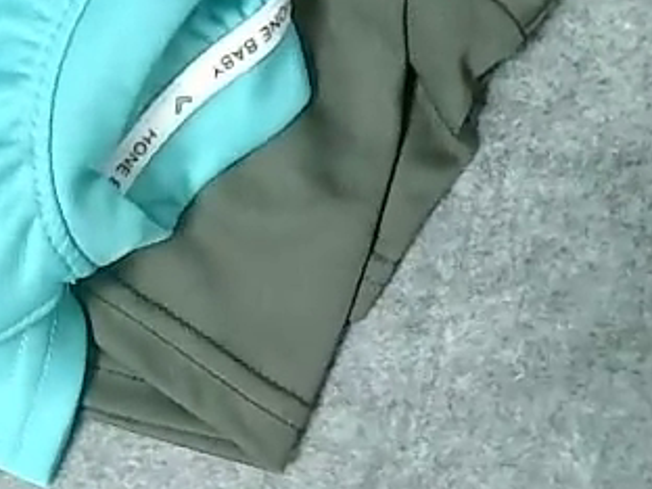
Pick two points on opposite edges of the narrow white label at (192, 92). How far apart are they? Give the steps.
True span ≈ 6.0 cm
Edge pixels: (109, 174), (289, 0)
Apparent span = √((289 − 109)² + (174 − 0)²) = 250 px
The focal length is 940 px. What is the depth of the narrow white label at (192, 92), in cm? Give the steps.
Depth = focal length × true span ÷ apparent span = 940 × 6.0 ÷ 250 = 22.6 cm
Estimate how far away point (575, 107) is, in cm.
23.5
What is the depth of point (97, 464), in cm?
25.8
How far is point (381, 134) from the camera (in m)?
0.235
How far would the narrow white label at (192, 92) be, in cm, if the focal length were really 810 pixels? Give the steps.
Depth = focal length × true span ÷ apparent span = 810 × 6.0 ÷ 250 = 19.4 cm
